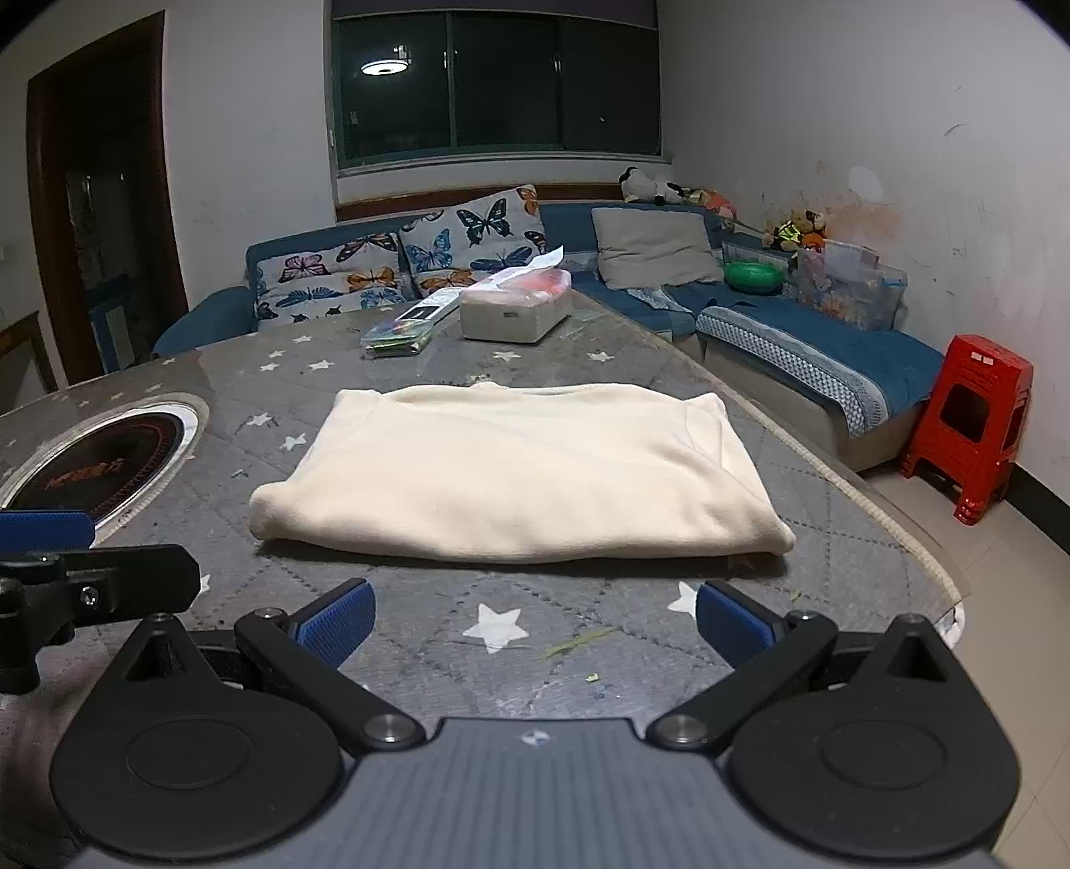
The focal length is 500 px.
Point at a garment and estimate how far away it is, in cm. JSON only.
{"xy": [499, 474], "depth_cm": 24.9}
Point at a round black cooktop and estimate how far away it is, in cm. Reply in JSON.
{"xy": [117, 460], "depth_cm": 34.5}
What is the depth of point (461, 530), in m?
0.23
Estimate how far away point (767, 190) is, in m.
2.06
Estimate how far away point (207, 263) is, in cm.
176.4
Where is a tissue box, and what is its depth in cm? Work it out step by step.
Location: (518, 312)
Endpoints: (514, 278), (517, 342)
Span in pixels = √((517 - 514)² + (342 - 278)²) = 64 px
Actual span ≈ 6.5 cm
Depth = focal length × actual span / span in pixels = 500 × 6.5 / 64 = 50.8 cm
